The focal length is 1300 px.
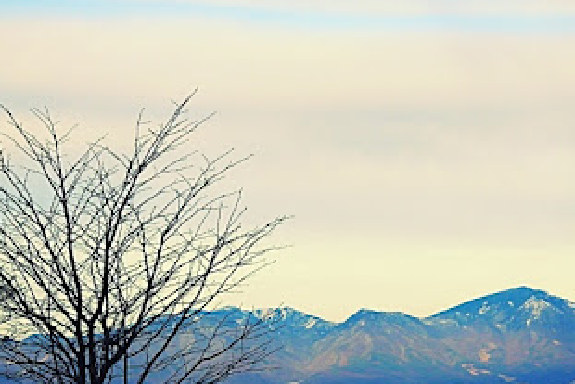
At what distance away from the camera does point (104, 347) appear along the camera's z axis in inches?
702

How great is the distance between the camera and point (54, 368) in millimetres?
18188

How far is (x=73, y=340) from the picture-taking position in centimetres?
1889

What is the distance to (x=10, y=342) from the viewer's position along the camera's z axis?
2337cm

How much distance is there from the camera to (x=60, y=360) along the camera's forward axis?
1812 cm

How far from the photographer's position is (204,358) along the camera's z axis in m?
18.3

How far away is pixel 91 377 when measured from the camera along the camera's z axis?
17564mm

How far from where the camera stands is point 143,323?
61.4 ft

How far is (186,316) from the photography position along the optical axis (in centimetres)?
1910

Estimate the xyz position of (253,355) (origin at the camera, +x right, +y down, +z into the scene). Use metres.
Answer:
(-0.50, 2.41, 19.26)

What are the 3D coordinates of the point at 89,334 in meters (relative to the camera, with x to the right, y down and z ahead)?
(-2.68, 1.94, 17.84)
